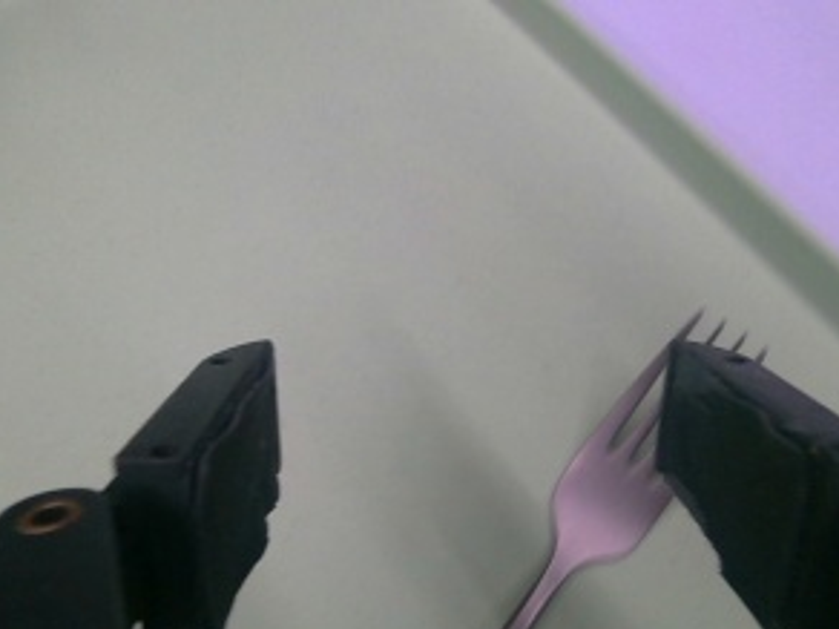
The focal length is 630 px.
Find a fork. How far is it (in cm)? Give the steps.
Location: (610, 495)
Opposite edges: (552, 510), (616, 558)
Apparent span = √((616 - 552)² + (558 - 510)²) = 80 px
Real span ≈ 1.9 cm
Distance from the camera = focal length · real span / apparent span = 630 · 1.9 / 80 = 15.0 cm
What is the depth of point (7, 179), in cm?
21.7
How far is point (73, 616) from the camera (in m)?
0.05
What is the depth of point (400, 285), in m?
0.18
